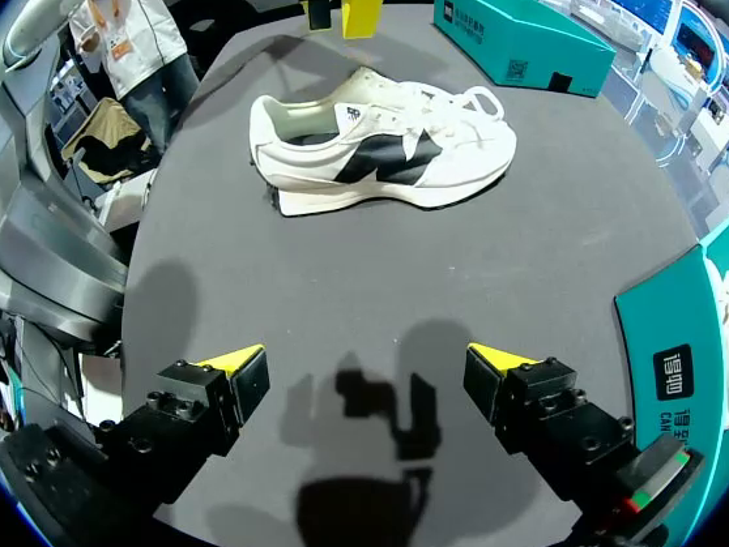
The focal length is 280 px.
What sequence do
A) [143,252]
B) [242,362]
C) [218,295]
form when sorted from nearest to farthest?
[242,362], [218,295], [143,252]

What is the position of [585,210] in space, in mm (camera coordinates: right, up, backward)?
(288, 74, -268)

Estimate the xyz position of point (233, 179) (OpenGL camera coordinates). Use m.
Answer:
(-0.177, 0.123, -0.327)

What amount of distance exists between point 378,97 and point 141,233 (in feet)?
1.230

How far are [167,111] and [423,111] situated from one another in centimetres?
116.8

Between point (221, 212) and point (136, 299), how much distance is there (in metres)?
0.171

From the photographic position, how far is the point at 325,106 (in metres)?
0.238

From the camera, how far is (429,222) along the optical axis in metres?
0.280

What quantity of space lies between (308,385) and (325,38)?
716 millimetres

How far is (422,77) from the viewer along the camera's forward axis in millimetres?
385

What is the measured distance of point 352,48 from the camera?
0.449 m

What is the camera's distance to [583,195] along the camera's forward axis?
0.908ft

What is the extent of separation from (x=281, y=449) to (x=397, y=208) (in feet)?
0.885

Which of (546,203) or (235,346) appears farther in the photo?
(546,203)

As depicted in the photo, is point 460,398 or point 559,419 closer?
point 559,419

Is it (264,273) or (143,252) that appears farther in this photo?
(143,252)

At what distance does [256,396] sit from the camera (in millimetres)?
102

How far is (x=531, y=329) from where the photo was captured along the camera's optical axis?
0.752 feet

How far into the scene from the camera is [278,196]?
28.0cm

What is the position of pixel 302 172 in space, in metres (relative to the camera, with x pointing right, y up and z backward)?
(-0.057, 0.091, -0.237)

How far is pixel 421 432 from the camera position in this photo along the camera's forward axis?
0.682 ft

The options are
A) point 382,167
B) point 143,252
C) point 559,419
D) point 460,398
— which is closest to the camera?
point 559,419

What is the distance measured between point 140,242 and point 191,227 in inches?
4.16
